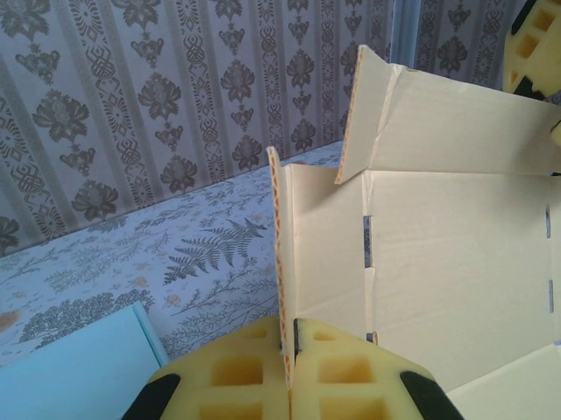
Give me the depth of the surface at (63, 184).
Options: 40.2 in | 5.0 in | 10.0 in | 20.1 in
20.1 in

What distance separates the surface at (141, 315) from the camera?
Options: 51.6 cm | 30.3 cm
30.3 cm

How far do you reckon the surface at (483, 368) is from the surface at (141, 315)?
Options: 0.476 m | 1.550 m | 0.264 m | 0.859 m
0.264 m

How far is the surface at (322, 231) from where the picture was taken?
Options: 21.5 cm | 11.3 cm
11.3 cm

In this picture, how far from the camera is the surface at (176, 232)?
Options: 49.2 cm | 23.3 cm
49.2 cm

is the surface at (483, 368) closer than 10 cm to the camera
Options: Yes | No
No

